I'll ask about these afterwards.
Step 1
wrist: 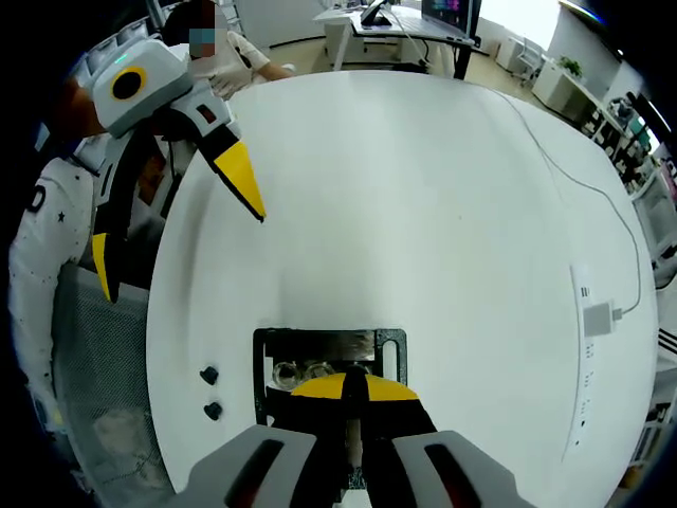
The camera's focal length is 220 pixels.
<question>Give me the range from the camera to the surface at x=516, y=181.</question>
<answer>23.5 cm</answer>
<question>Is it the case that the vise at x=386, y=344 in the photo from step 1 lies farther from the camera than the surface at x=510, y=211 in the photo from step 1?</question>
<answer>no</answer>
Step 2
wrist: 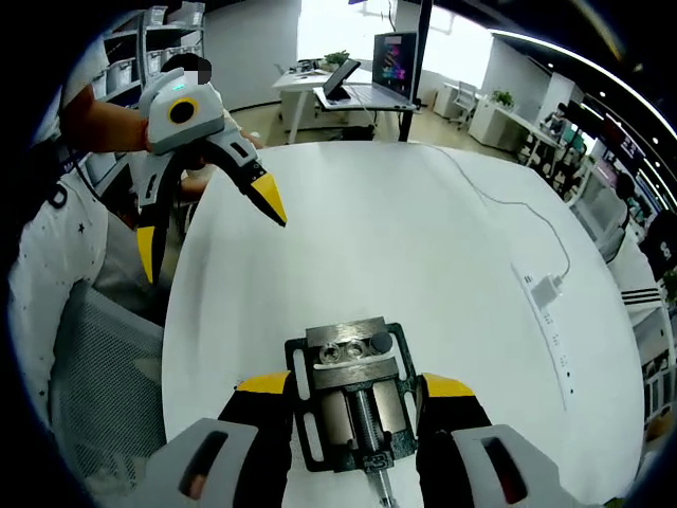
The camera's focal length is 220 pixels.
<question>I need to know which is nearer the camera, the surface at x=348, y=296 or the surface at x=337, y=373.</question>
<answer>the surface at x=337, y=373</answer>
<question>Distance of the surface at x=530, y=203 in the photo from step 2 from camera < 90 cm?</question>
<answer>yes</answer>
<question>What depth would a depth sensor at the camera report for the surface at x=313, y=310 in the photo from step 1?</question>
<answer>20.0 cm</answer>
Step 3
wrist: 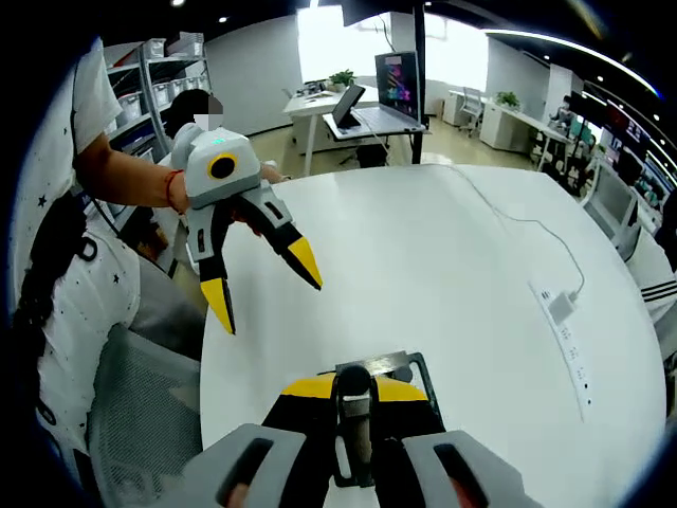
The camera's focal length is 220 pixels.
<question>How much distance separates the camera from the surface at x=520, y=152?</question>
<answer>250.5 cm</answer>
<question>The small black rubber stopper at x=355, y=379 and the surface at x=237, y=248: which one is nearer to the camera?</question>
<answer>the small black rubber stopper at x=355, y=379</answer>
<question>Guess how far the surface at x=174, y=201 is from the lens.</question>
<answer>20.2 cm</answer>
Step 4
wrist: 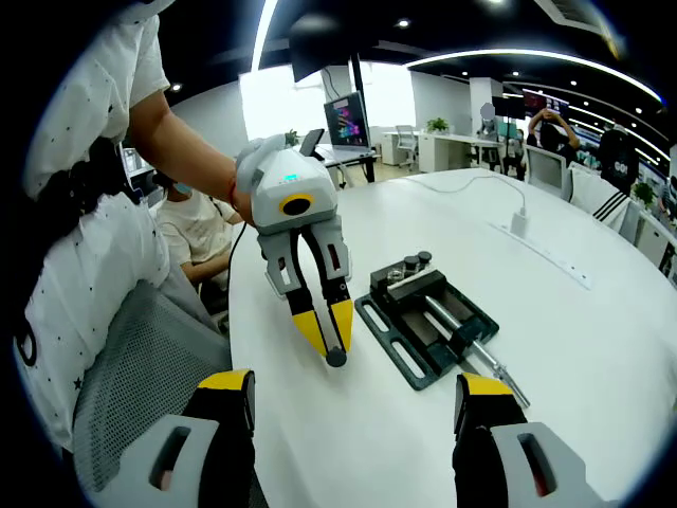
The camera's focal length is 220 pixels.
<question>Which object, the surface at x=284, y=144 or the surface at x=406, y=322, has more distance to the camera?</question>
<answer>the surface at x=406, y=322</answer>
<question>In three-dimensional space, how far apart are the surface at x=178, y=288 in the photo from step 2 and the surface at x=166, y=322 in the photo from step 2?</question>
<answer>5.6 cm</answer>
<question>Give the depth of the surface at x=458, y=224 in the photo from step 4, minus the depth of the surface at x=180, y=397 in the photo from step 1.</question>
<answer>29.2 cm</answer>
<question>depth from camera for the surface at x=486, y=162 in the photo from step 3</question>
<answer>217.8 cm</answer>
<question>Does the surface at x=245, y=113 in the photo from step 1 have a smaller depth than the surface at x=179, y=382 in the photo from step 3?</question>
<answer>no</answer>
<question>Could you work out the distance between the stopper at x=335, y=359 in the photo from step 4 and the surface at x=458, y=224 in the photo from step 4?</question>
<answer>42.2 cm</answer>
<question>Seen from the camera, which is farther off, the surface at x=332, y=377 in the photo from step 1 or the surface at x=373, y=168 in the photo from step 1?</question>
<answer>the surface at x=373, y=168 in the photo from step 1</answer>
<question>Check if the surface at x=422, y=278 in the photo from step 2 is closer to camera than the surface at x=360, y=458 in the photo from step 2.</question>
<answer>no</answer>
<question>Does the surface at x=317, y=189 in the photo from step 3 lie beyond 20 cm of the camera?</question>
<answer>yes</answer>
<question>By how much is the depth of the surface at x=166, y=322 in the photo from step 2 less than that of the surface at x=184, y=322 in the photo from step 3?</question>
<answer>8.7 cm</answer>
